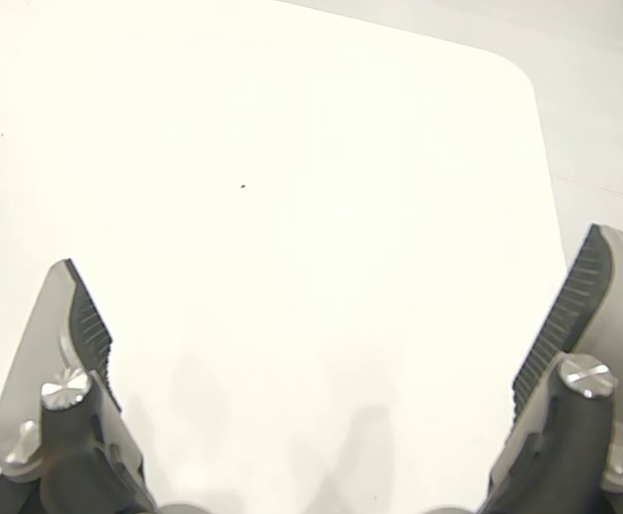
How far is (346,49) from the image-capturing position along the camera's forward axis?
440 millimetres

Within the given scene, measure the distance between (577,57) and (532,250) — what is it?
1.93m

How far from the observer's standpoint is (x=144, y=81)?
1.235 ft

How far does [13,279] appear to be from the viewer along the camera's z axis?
266 mm

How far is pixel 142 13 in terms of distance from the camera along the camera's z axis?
428mm

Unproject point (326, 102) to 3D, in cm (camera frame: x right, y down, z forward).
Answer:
(1.8, -12.9, 39.1)

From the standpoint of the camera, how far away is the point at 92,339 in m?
0.10

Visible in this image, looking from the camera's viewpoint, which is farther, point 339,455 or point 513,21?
point 513,21

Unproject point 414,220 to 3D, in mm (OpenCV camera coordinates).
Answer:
(76, -26, 332)

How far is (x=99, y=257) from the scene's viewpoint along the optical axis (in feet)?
0.93

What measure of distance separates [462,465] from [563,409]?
0.609ft

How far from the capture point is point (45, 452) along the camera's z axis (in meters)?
0.08

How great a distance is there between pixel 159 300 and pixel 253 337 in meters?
0.06

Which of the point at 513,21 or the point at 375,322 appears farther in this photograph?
the point at 513,21

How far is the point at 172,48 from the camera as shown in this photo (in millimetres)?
406

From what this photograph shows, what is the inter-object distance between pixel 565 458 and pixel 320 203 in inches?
10.51

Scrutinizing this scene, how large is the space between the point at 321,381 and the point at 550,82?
184.2 centimetres

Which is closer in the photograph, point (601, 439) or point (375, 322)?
point (601, 439)

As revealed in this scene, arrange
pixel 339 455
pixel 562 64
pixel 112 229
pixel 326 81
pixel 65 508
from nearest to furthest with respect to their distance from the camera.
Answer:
1. pixel 65 508
2. pixel 339 455
3. pixel 112 229
4. pixel 326 81
5. pixel 562 64

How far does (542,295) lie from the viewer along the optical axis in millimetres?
309

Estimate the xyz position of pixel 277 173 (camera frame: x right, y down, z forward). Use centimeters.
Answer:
(-2.0, -6.1, 34.1)

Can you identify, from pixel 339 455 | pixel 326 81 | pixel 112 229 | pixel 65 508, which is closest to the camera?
pixel 65 508

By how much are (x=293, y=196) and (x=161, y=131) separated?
11.3cm
